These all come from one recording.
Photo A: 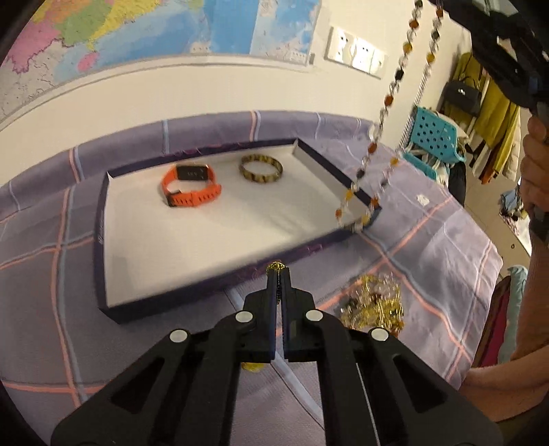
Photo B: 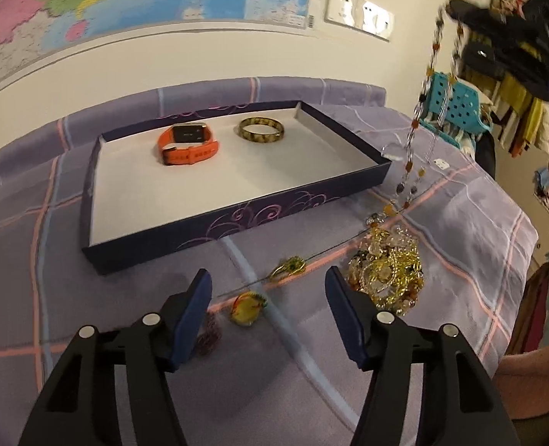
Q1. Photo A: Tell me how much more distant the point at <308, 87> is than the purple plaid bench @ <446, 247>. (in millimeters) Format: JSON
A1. {"answer_mm": 144}

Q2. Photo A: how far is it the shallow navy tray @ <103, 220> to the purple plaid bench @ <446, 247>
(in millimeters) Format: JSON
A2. {"answer_mm": 450}

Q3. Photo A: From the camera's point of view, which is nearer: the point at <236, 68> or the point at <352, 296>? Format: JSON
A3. {"answer": "point at <352, 296>"}

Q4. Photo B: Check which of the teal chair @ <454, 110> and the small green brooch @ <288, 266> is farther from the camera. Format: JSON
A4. {"answer": "teal chair"}

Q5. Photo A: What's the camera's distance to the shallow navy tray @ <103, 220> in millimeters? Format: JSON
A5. {"answer_mm": 159}

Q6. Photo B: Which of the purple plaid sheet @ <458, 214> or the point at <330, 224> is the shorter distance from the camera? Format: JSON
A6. {"answer": "point at <330, 224>"}

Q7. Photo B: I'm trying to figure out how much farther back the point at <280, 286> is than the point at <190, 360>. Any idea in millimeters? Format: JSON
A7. {"answer_mm": 43}

